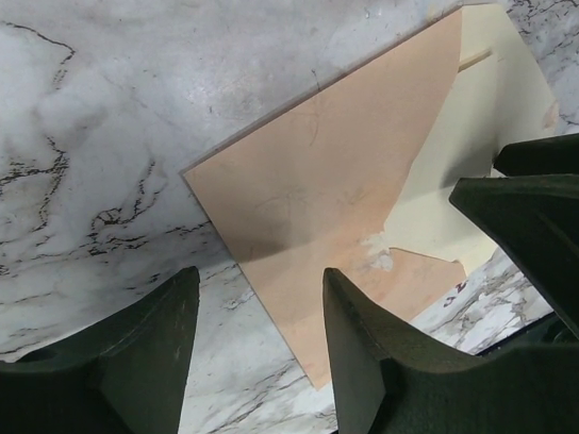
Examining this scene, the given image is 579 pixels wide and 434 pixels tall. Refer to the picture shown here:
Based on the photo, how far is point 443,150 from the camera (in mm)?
182

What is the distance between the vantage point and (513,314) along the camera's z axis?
0.328 m

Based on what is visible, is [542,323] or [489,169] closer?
[489,169]

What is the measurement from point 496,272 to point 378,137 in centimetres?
16.6

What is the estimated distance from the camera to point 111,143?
114 mm

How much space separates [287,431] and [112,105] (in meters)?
0.212

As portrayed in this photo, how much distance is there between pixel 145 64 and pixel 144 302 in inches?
2.44

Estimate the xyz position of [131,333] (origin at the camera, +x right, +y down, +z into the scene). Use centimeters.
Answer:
(-3.3, 2.4, 8.5)

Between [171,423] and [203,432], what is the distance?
0.353 feet

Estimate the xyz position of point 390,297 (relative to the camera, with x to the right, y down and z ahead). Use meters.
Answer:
(0.053, 0.042, 0.219)

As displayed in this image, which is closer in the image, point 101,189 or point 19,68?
point 19,68

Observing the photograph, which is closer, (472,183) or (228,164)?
(228,164)

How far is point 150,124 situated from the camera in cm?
11.7

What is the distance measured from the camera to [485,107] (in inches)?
7.15

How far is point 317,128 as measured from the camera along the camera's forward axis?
14.5 cm

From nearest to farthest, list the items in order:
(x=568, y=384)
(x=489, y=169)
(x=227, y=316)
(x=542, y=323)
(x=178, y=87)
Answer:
1. (x=568, y=384)
2. (x=178, y=87)
3. (x=227, y=316)
4. (x=489, y=169)
5. (x=542, y=323)

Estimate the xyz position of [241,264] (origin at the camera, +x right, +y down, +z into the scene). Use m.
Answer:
(-0.019, 0.018, 0.159)

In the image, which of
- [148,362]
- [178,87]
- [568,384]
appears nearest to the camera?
[568,384]

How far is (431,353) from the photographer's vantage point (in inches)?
2.91

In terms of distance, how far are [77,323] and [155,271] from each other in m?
0.031

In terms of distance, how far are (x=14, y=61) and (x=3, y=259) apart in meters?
0.055

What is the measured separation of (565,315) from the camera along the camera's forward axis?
157 millimetres

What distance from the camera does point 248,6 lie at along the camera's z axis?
0.114 m
